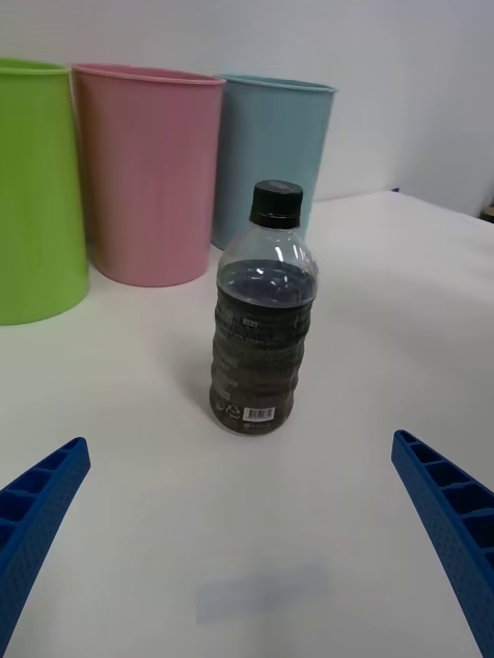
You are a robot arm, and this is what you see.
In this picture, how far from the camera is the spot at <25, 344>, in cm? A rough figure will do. 39
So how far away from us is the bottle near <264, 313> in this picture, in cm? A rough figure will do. 26
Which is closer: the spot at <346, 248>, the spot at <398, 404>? spot at <398, 404>
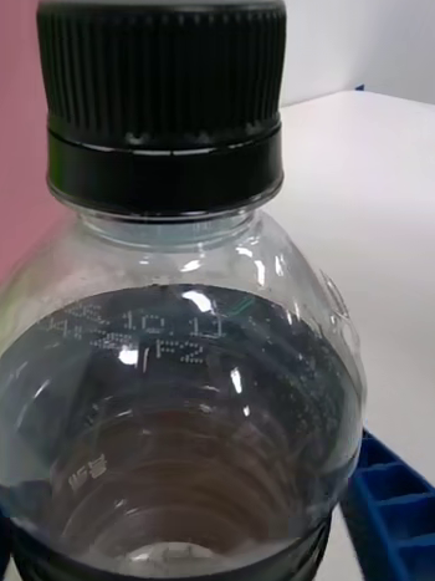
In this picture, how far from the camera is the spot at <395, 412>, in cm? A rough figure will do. 25
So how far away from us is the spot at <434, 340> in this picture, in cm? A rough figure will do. 30
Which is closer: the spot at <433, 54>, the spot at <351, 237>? spot at <351, 237>
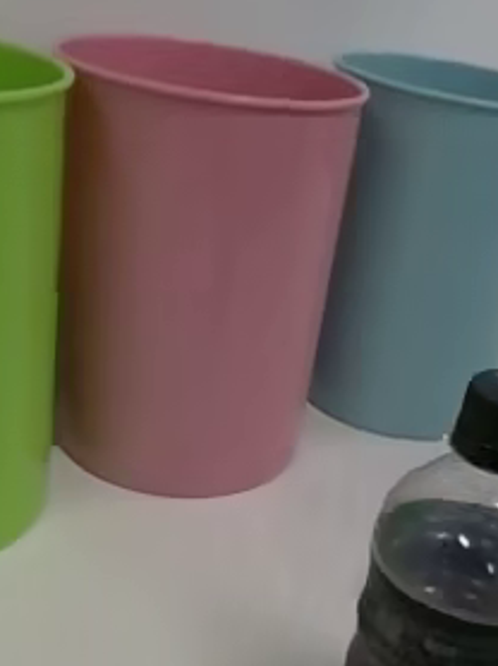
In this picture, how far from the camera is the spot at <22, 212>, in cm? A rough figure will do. 42
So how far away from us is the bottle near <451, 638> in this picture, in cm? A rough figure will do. 28
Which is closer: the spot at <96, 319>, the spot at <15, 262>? spot at <15, 262>
